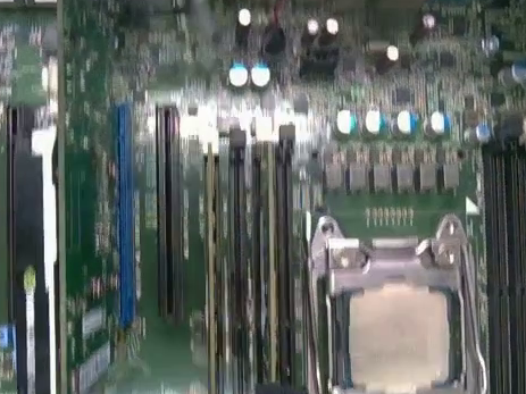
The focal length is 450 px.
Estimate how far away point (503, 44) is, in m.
0.203
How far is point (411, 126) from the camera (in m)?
0.192
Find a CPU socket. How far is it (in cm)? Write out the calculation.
Pixel: (403, 362)
Edge pixels: (315, 331), (476, 321)
Span in pixels = √((476 − 315)² + (331 − 321)²) = 161 px
Real span ≈ 7.1 cm
Distance = focal length × real span ÷ span in pixels = 450 × 7.1 ÷ 161 = 19.8 cm
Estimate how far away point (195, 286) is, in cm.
19.1
